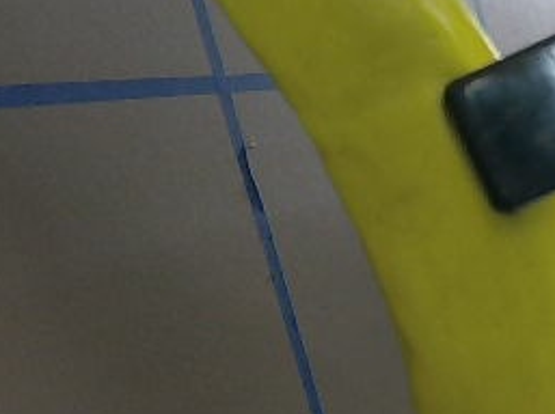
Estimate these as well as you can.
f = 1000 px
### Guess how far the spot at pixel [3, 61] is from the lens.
I'd say 45.7 cm.

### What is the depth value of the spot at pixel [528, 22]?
Close to 99.3 cm.

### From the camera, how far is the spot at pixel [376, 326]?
Roughly 63.8 cm from the viewpoint.

